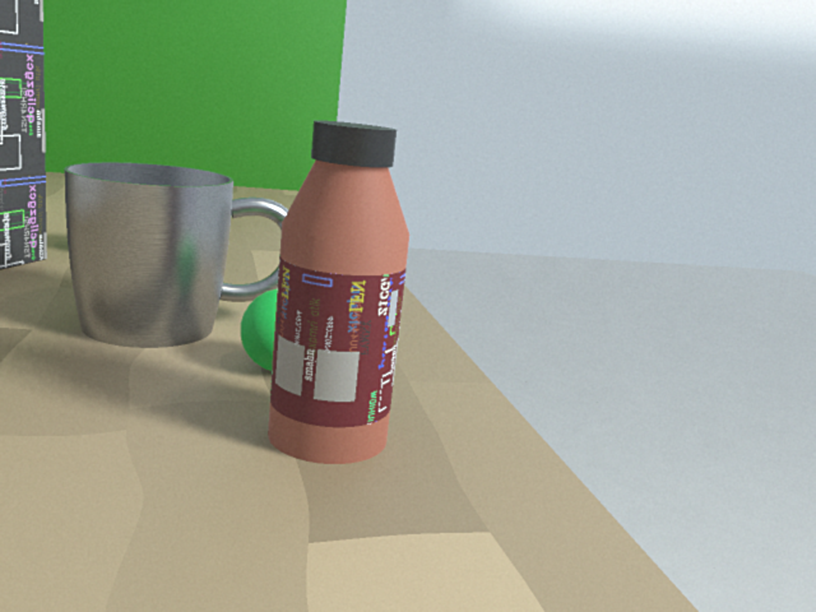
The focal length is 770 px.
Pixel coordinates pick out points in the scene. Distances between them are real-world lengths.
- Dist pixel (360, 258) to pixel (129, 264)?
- 0.150 m
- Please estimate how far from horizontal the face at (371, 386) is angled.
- 90 deg
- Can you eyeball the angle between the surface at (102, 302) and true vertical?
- 8 deg
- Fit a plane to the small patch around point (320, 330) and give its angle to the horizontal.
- 90 deg
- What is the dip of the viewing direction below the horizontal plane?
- 16 deg
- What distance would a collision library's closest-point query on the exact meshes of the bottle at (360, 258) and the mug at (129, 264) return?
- 0.090 m
